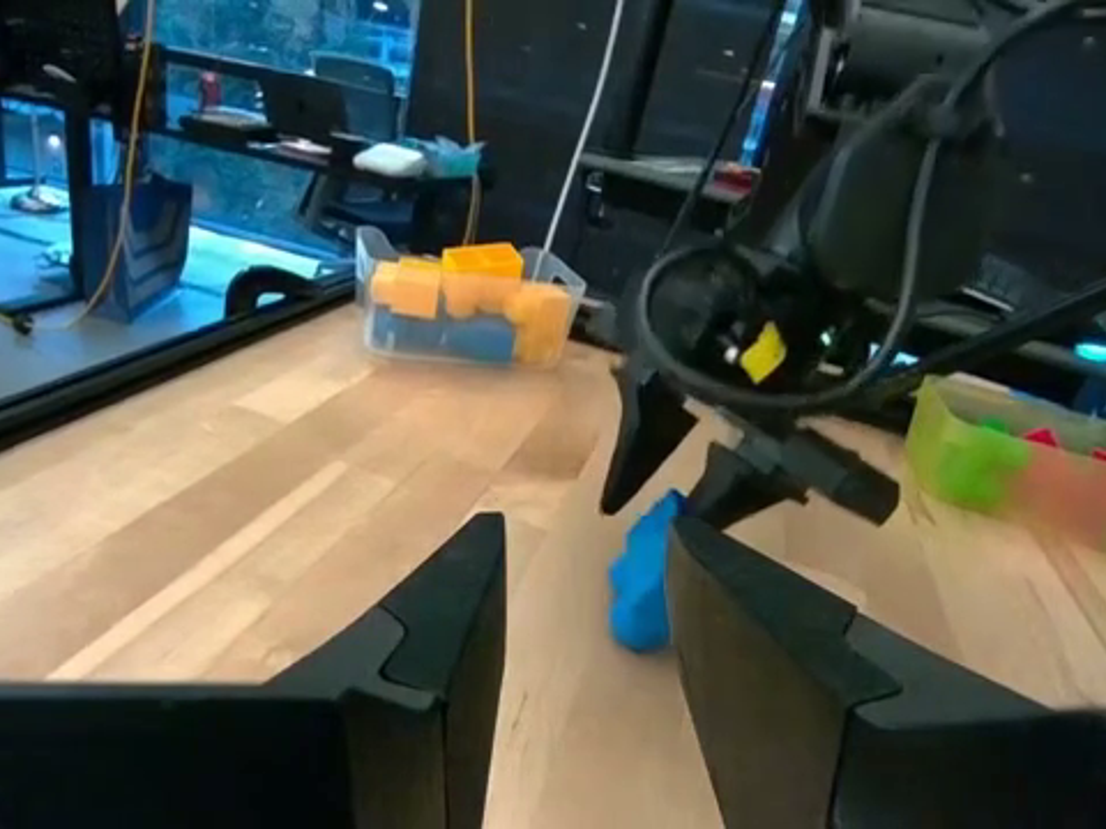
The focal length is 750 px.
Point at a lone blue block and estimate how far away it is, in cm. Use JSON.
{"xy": [648, 572], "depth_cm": 36.2}
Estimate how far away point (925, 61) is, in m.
0.319
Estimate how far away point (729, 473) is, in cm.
34.4
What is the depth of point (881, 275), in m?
0.273
